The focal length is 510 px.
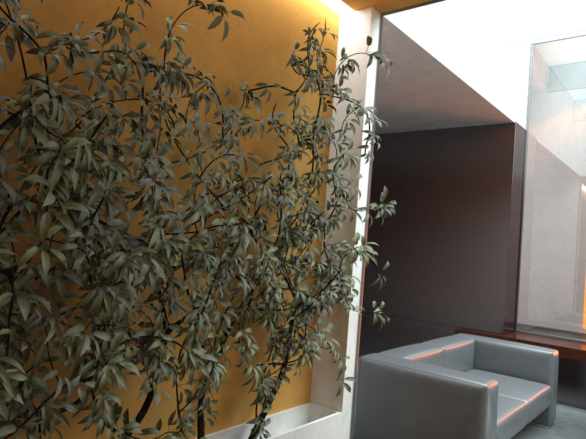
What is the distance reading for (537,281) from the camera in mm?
5910

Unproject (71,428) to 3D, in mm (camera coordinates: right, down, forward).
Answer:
(-902, 853, 2064)

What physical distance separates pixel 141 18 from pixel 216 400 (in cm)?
186

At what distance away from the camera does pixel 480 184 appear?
5943mm

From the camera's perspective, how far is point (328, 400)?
10.6ft

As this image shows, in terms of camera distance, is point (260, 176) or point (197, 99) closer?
point (197, 99)

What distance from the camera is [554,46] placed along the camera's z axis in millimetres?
6017

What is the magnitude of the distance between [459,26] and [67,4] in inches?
137

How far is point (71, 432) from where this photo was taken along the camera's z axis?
207 centimetres

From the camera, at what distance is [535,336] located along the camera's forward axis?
18.7 feet

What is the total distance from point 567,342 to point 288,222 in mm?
4079

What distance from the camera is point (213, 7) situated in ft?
6.89

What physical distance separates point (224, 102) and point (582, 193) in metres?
4.73

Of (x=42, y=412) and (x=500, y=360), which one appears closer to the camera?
(x=42, y=412)

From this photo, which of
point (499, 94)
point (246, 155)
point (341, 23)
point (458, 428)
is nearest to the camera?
point (246, 155)

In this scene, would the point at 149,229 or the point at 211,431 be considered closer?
the point at 149,229

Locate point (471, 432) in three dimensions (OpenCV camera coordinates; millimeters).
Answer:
(1087, 1304, 3096)

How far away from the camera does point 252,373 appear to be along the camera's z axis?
2886 millimetres

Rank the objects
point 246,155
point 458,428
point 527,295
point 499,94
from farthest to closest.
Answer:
1. point 527,295
2. point 499,94
3. point 458,428
4. point 246,155

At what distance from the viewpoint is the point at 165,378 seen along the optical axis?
2069 mm

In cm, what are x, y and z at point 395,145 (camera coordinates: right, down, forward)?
(135, -98, 669)

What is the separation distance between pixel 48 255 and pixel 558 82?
6138 mm

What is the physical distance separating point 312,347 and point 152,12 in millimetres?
1846
